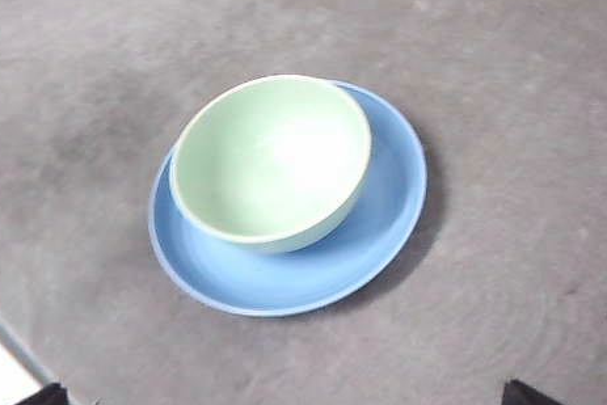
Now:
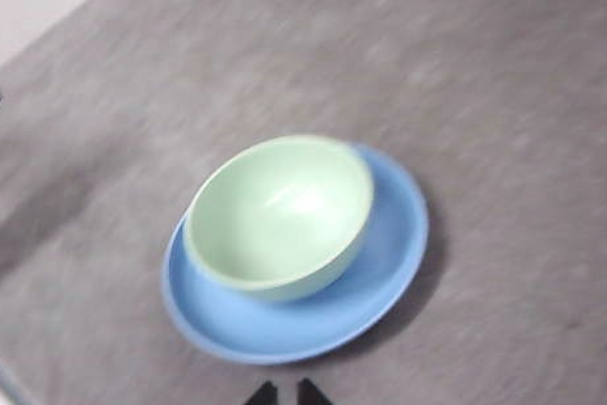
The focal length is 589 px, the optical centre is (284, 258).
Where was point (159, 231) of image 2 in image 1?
[144, 166]
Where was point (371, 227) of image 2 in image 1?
[368, 176]
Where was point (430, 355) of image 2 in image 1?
[423, 314]
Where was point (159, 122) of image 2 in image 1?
[143, 42]
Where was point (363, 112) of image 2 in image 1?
[366, 43]
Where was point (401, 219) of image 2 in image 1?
[401, 168]
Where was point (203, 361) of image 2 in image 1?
[191, 308]
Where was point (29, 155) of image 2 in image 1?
[3, 72]
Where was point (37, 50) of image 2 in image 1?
out of view
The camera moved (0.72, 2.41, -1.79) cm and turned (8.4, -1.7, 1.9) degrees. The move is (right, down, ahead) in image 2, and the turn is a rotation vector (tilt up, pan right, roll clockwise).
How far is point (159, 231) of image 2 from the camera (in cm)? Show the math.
Same point in image 1: (144, 166)
Lens distortion: small
With the camera's turn undone = (144, 166) rotated by (-8.4, 1.7, -1.9) degrees = (162, 258)
Disparity in y = 258 − 231 = 27 px
Pixels from centre = 258 − 258 = 0 px
Depth = (focal length × move down − pixels from centre × move ahead) / disparity = (589 × 2.41 − 0 × (-1.79)) / 27 = (1419.49 − 0) / 27 = 1419.49 / 27 = 52.6 cm
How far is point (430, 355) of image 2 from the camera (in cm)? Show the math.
Same point in image 1: (423, 314)
Lens distortion: small
With the camera's turn undone = (423, 314) rotated by (-8.4, 1.7, -1.9) degrees = (449, 399)
Disparity in y = 399 − 355 = 44 px
Pixels from centre = 399 − 258 = 141 px
Depth = (focal length × move down − pixels from centre × move ahead) / disparity = (589 × 2.41 − 141 × (-1.79)) / 44 = (1419.49 − (-252.39)) / 44 = 1671.88 / 44 = 38.0 cm
